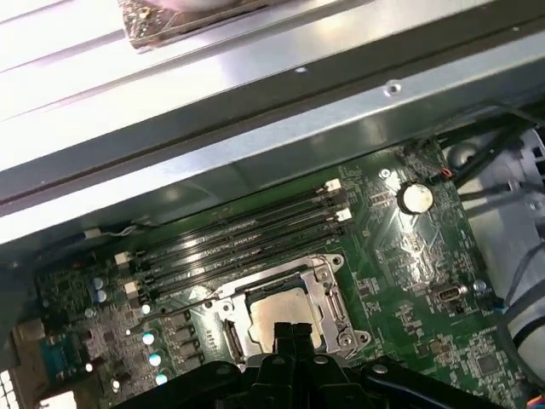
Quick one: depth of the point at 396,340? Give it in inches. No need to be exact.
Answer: 9 inches
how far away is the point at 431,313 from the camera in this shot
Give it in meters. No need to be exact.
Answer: 0.23 meters
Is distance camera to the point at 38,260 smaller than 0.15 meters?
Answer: no
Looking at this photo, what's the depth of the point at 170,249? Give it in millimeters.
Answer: 237 millimeters
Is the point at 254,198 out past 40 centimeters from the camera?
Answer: no
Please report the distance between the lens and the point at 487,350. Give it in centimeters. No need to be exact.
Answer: 23 centimeters
